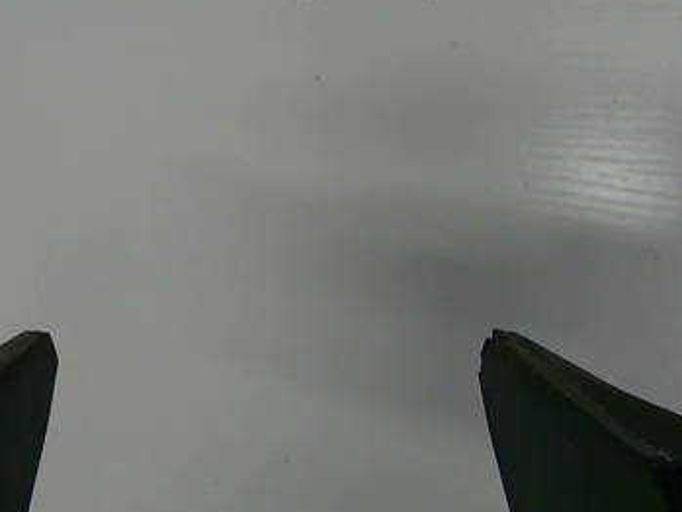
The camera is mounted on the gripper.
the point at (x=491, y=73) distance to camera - 30.4 centimeters
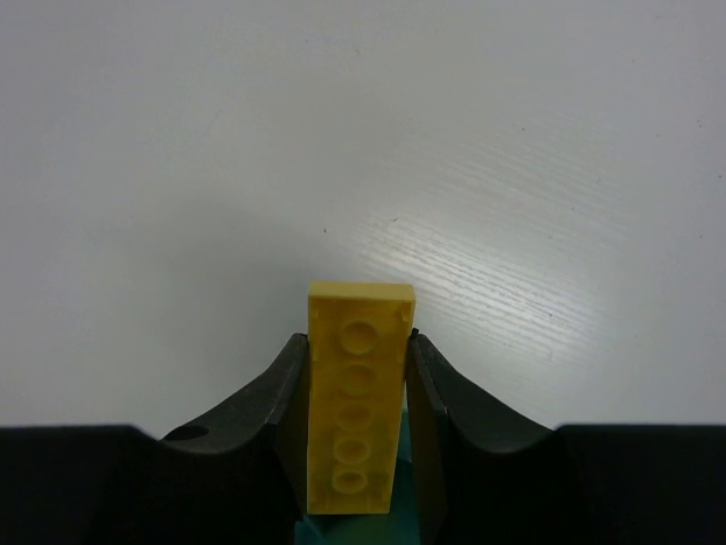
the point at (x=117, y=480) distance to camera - 3.2 centimeters
